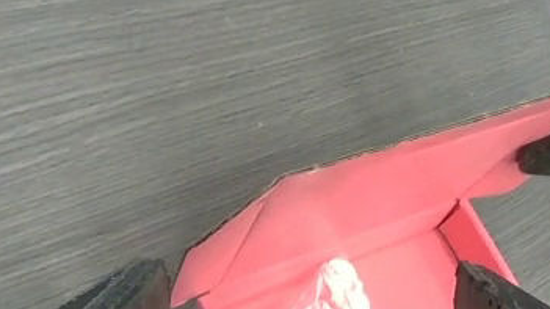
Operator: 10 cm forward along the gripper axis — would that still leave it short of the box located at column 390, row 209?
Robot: no
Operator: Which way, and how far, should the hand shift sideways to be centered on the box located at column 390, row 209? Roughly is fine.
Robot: Approximately 3 cm to the right.
